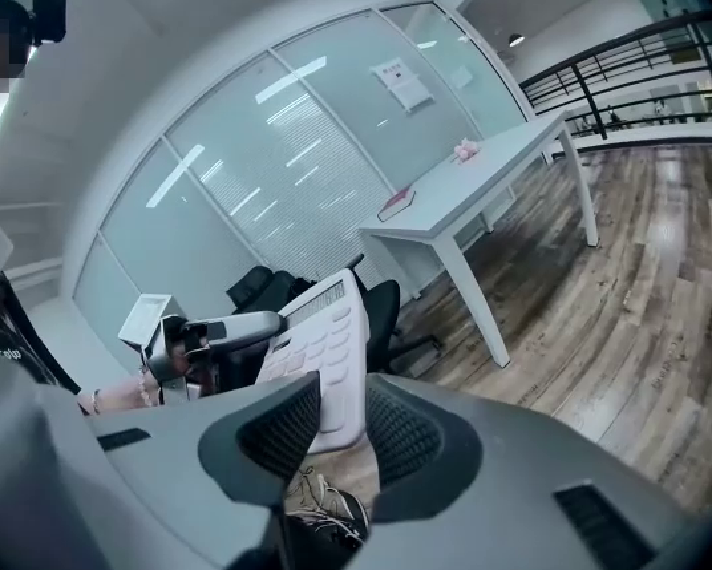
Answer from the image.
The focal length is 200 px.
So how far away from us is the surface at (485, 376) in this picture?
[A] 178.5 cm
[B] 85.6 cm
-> B
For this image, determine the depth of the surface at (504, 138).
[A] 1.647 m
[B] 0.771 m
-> B
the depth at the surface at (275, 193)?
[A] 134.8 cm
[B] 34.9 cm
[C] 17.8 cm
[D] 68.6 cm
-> A
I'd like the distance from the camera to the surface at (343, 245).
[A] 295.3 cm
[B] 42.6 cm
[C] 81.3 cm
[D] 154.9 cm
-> D
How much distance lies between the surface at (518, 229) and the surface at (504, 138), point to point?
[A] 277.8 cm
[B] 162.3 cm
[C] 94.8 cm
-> C
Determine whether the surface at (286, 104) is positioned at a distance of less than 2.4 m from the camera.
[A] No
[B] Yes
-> B
